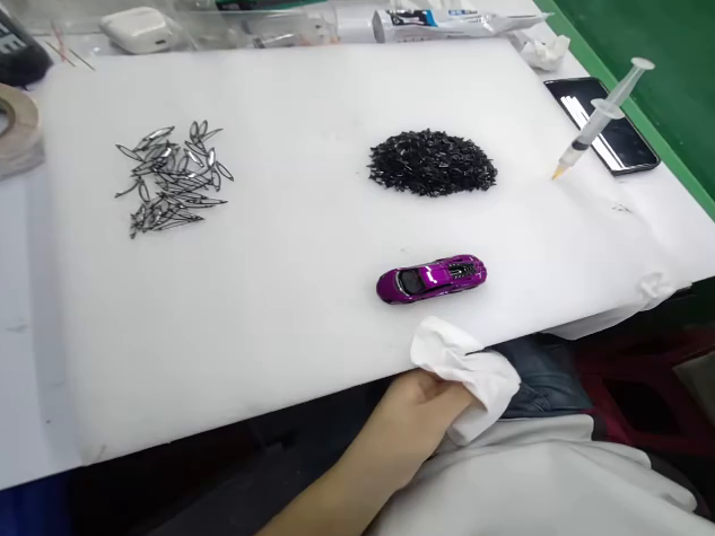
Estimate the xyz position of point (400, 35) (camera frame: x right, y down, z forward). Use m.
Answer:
(0.043, -0.301, 0.355)

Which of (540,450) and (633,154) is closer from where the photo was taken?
(540,450)

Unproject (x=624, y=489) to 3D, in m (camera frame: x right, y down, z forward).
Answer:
(0.160, 0.183, 0.180)

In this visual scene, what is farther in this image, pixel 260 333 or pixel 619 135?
pixel 619 135

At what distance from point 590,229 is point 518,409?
24.5 cm

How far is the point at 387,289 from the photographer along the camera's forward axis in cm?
24.1

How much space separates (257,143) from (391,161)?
0.346 feet

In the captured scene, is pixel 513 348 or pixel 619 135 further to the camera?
pixel 513 348

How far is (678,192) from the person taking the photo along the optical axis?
0.27 metres

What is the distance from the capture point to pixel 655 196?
262 mm

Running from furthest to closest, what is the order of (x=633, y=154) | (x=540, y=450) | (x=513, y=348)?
1. (x=513, y=348)
2. (x=633, y=154)
3. (x=540, y=450)

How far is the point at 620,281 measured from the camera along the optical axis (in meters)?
0.23

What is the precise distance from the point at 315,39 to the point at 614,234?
379 mm

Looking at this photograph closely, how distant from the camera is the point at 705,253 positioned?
9.24 inches

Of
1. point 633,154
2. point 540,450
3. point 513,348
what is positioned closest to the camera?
point 540,450

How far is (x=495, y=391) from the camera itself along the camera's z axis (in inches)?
8.58

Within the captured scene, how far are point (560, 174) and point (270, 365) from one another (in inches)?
11.17

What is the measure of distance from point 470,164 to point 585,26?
0.39 metres

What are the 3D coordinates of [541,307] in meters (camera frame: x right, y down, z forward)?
(0.128, 0.038, 0.227)

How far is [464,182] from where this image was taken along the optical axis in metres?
0.28

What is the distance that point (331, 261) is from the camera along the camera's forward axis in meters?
0.26

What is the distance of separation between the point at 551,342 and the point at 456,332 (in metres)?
0.92

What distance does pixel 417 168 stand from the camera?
0.28 metres
